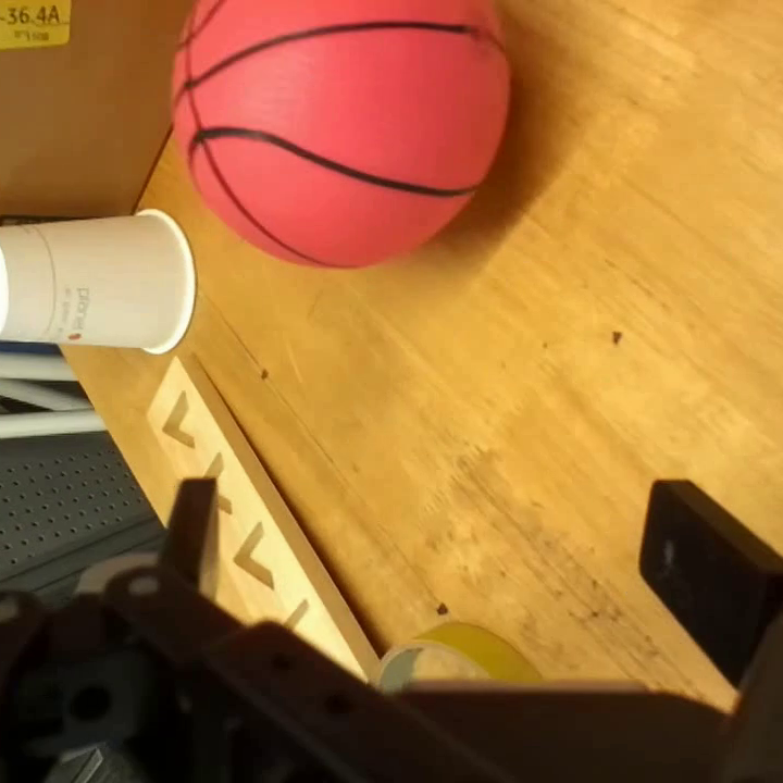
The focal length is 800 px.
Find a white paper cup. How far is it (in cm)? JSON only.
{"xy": [74, 281], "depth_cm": 42.5}
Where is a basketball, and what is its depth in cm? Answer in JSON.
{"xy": [345, 94], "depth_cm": 23.3}
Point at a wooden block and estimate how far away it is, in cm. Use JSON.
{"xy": [272, 569], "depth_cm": 41.0}
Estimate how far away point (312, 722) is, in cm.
8.1
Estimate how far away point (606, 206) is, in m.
0.279
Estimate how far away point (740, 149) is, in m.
0.245
